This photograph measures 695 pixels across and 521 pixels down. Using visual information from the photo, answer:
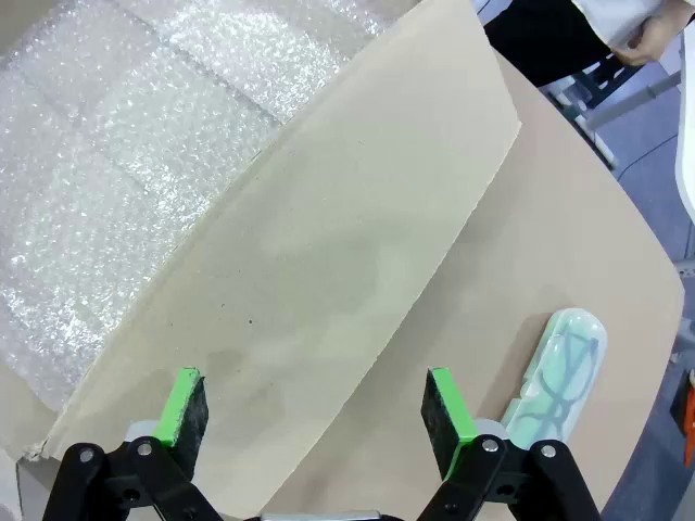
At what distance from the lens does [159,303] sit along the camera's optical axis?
0.437ft

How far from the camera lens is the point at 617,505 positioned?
131.7 cm

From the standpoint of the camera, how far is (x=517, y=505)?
0.088 m

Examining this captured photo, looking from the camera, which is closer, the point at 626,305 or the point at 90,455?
the point at 90,455

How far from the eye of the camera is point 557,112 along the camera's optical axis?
31.7 centimetres

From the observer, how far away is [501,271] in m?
0.278

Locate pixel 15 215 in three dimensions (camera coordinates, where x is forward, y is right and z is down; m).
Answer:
(0.191, -0.221, -0.034)

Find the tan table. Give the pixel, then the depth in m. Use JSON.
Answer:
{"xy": [565, 216], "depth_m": 0.303}

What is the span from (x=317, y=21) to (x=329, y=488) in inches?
12.93

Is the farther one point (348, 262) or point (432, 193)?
point (432, 193)

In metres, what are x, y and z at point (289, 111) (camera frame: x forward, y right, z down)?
(0.241, -0.038, -0.102)

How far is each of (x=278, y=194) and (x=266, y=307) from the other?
4.7 centimetres

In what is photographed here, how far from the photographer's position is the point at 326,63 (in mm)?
255

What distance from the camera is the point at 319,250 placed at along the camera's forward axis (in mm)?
171

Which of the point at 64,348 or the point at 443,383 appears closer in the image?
the point at 443,383

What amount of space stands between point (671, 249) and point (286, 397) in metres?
2.314

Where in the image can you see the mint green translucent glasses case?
[558, 369]

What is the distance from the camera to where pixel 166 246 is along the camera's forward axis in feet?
0.704

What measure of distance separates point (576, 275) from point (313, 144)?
261 mm
